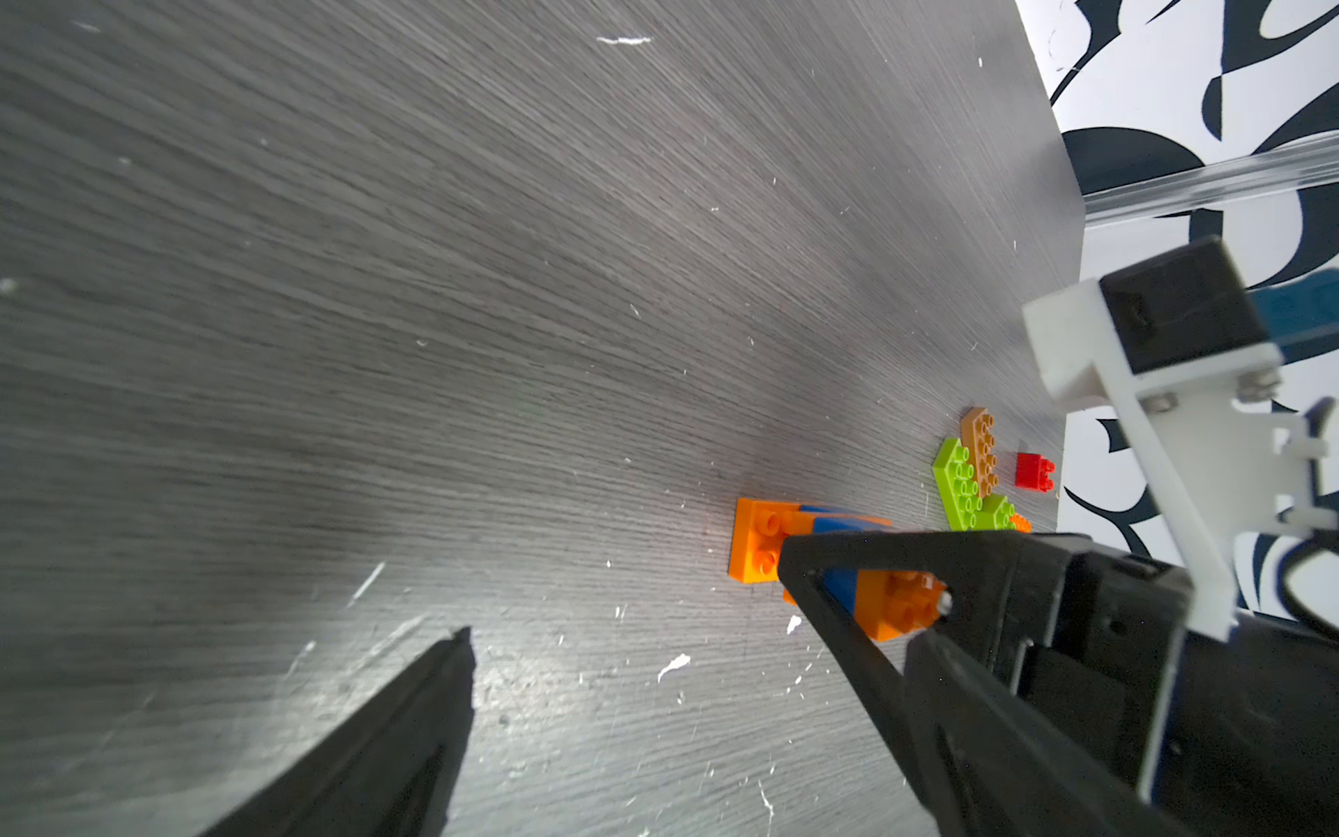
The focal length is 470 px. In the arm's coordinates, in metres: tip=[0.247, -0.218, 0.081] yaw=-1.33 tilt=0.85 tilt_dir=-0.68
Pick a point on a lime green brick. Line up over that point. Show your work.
Lime green brick: pixel (968, 490)
Where the gripper would land: (531, 579)
Offset right in the picture ≈ 0.332 m
Offset up in the picture ≈ -0.010 m (as if seen from straight overhead; perspective puts the point's pixel above the landing spot)
Picture right, in the arm's axes = (cos(yaw), sin(yaw)) = (cos(-1.33), sin(-1.33)) = (0.238, -0.971)
Picture up, in the arm's axes = (-sin(yaw), cos(yaw)) = (0.971, 0.238)
Move = offset right · picture right + offset up · picture up = 0.332 · (0.238, -0.971) + (-0.010) · (0.971, 0.238) = (0.069, -0.325) m
Target = tip + move = (0.247, -0.218) + (0.069, -0.325) = (0.316, -0.543) m
Length of the move = √(0.069² + (-0.325)²) = 0.332 m
Lined up before the move (within 0.02 m)? 0.332 ≥ 0.02, so no
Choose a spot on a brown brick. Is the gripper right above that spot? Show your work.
Brown brick: pixel (980, 443)
Where the gripper would land: (531, 579)
Offset right in the picture ≈ 0.361 m
Offset up in the picture ≈ 0.020 m
Picture right, in the arm's axes = (cos(yaw), sin(yaw)) = (cos(-1.33), sin(-1.33)) = (0.238, -0.971)
Picture up, in the arm's axes = (-sin(yaw), cos(yaw)) = (0.971, 0.238)
Move = offset right · picture right + offset up · picture up = 0.361 · (0.238, -0.971) + 0.020 · (0.971, 0.238) = (0.105, -0.346) m
Target = tip + move = (0.247, -0.218) + (0.105, -0.346) = (0.352, -0.564) m
Length of the move = √(0.105² + (-0.346)²) = 0.362 m
Lined up (within 0.02 m)? 0.362 ≥ 0.02, so no
